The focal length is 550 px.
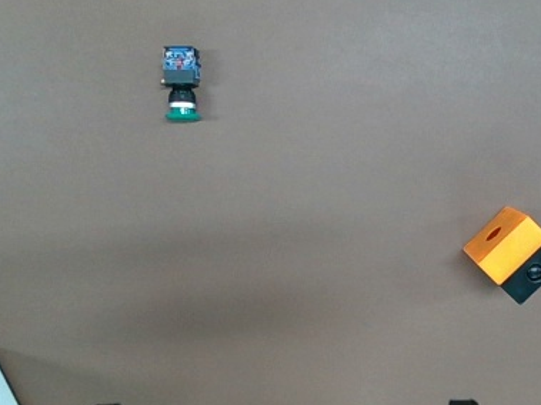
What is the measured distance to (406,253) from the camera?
63.5cm

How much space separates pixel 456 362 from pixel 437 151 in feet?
0.841

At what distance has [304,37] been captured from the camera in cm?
61.5

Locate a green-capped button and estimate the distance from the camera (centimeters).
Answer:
[181, 81], 61.0 centimeters

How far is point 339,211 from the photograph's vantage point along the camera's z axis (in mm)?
637

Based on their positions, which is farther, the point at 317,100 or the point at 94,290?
the point at 94,290

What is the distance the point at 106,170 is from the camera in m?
0.663

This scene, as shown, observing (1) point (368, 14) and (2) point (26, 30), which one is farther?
(2) point (26, 30)

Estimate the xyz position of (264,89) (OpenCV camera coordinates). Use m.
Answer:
(-0.005, -0.128, 0.628)

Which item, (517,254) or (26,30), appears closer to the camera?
(517,254)

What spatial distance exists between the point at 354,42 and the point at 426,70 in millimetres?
85

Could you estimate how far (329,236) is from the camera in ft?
2.109

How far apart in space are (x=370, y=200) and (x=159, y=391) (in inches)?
13.87

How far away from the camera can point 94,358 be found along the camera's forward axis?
27.49 inches

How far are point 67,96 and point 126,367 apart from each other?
0.332m

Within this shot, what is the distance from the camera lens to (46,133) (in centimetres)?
66.5

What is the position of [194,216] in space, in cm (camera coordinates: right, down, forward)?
(-8.7, 1.6, 65.8)

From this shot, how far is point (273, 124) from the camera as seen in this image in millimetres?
632
